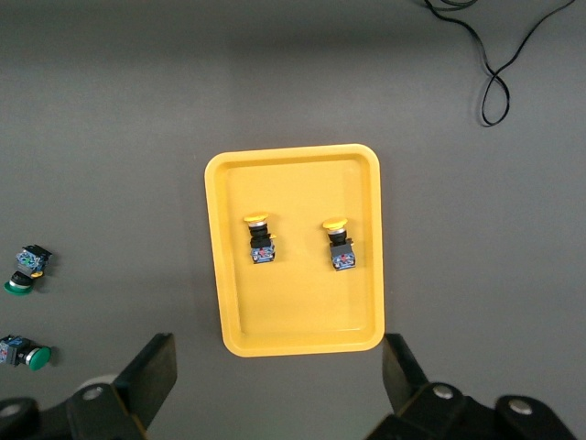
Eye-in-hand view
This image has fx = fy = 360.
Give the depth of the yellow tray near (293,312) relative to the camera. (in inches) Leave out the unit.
24
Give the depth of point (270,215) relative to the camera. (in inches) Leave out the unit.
23
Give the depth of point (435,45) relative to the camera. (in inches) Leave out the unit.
21
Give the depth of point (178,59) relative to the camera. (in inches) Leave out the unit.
21
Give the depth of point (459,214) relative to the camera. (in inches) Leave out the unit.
22
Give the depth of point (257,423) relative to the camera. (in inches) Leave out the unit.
25
